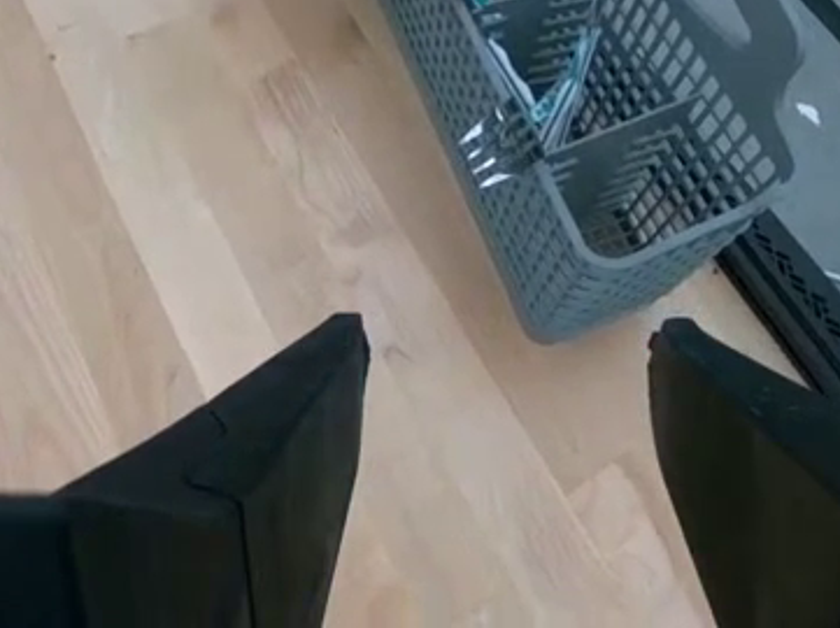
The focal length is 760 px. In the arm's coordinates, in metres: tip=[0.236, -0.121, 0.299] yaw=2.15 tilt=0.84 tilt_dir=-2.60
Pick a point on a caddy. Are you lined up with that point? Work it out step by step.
Caddy: at (608, 96)
Where the gripper would land if it went straight down: (428, 529)
Gap right in the picture ≈ 0.089 m
Gap up in the picture ≈ 0.204 m
Picture right, in the arm's axes = (cos(yaw), sin(yaw)) = (cos(2.15), sin(2.15)) = (-0.547, 0.837)
Picture up, in the arm's axes = (-sin(yaw), cos(yaw)) = (-0.837, -0.547)
Move = gap right × picture right + gap up × picture up = 0.089 × (-0.547, 0.837) + 0.204 × (-0.837, -0.547) = (-0.219, -0.037) m
Goal = tip + move = (0.236, -0.121) + (-0.219, -0.037) = (0.017, -0.158) m
Distance to move = √((-0.219)² + (-0.037)²) = 0.222 m
Lined up (within 0.02 m)? 0.222 ≥ 0.02, so no
